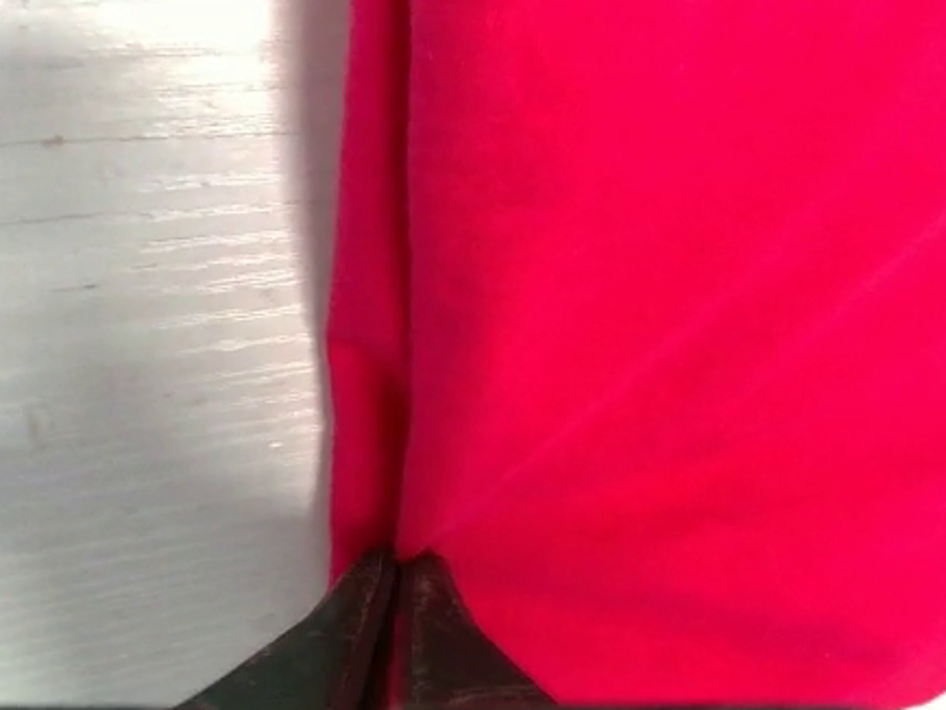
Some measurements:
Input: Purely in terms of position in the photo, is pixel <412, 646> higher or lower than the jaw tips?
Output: Lower.
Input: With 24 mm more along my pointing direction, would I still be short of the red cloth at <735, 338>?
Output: Yes.
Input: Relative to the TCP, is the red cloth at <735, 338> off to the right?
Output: Yes.
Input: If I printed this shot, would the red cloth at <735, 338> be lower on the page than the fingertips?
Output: No.
